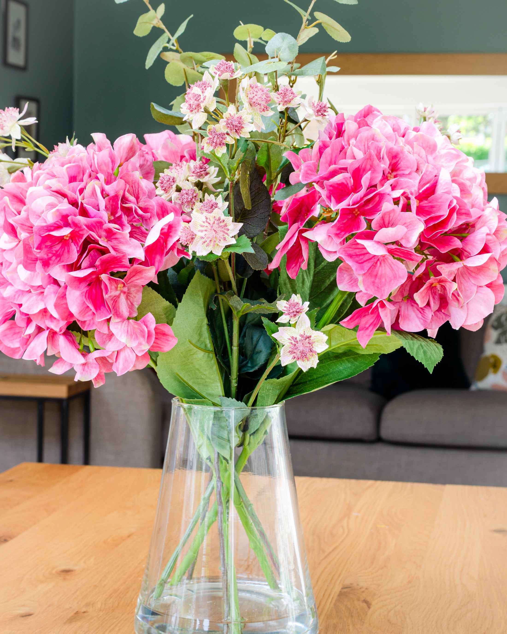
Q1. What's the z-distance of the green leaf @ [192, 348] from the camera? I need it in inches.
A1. It's 50.2 in away.

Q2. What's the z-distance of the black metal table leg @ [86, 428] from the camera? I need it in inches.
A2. It's 123.3 in away.

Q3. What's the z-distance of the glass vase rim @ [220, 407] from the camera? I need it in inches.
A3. It's 50.1 in away.

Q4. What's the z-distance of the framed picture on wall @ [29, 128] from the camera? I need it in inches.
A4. It's 187.3 in away.

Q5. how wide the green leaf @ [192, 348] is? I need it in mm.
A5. 68 mm wide.

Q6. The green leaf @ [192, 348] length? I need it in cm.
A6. 16.0 cm end to end.

